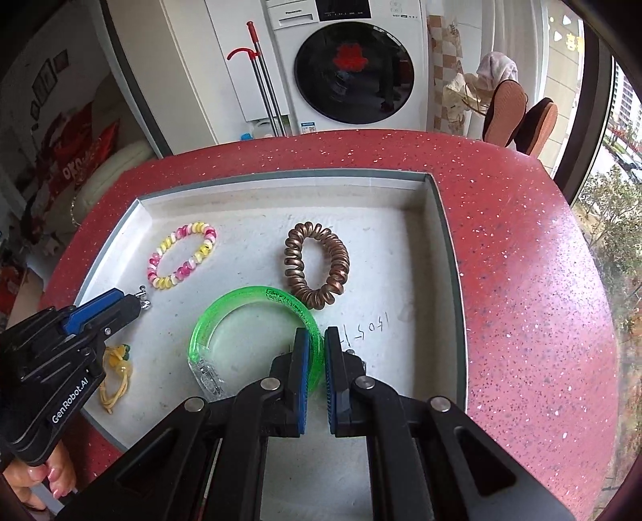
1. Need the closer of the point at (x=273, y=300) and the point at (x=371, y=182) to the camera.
The point at (x=273, y=300).
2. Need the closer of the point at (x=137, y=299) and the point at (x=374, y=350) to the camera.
The point at (x=374, y=350).
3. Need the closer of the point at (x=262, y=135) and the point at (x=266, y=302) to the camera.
The point at (x=266, y=302).
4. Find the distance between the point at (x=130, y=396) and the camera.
13 cm.
